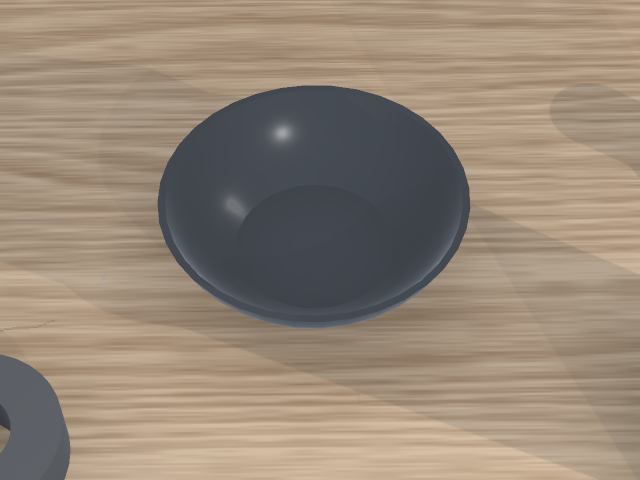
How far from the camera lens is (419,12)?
0.639 m

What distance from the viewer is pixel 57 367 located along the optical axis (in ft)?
1.679

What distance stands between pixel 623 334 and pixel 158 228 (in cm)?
19.4

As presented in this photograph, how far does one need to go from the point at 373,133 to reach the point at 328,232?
0.047 meters

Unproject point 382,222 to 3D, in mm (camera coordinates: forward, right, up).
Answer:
(551, 26, 7)

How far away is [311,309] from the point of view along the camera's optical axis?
1.714 ft

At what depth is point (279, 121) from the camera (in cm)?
56.0

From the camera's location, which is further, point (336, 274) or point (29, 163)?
point (29, 163)

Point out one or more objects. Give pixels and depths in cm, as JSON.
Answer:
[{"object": "bowl", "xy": [313, 205], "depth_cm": 55.7}]

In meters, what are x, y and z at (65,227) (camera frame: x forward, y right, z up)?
(0.556, -0.106, 0.005)

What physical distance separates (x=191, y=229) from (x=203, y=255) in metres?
0.012

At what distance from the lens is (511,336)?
52.0 cm

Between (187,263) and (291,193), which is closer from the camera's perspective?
(187,263)

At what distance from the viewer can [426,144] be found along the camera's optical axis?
1.784 feet

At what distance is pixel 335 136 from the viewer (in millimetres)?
563

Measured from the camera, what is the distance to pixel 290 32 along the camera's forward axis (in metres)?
0.630

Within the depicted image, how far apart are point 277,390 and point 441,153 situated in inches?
4.62

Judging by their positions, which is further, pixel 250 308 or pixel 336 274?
pixel 336 274
